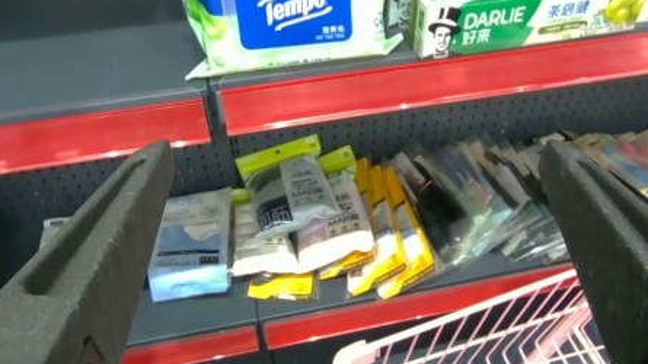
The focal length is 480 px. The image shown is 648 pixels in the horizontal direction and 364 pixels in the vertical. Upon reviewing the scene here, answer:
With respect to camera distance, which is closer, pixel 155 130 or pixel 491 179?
pixel 155 130

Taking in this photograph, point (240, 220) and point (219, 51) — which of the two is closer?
point (219, 51)

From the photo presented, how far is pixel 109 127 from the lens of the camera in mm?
404

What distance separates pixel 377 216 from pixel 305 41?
45.0 centimetres

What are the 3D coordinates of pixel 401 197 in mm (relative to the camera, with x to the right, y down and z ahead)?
(128, 26, 816)

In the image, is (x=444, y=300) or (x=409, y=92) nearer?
(x=409, y=92)

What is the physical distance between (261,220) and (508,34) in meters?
0.458

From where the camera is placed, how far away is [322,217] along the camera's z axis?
0.746 m

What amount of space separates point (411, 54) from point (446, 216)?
41.8cm

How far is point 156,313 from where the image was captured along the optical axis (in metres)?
0.733

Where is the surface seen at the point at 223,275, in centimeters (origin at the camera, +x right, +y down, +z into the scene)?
(-15.5, 14.4, 73.6)

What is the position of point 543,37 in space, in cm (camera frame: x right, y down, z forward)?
(20.3, -13.4, 44.6)

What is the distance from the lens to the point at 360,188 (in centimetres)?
82.5

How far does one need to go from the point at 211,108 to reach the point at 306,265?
15.04 inches

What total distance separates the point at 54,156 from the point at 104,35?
0.156 meters

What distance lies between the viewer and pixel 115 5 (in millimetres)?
543

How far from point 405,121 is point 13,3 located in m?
0.614

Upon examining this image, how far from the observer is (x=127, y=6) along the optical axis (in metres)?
0.540

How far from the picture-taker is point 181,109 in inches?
16.20

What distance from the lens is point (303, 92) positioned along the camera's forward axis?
1.378ft

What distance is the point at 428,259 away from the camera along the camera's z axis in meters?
0.731
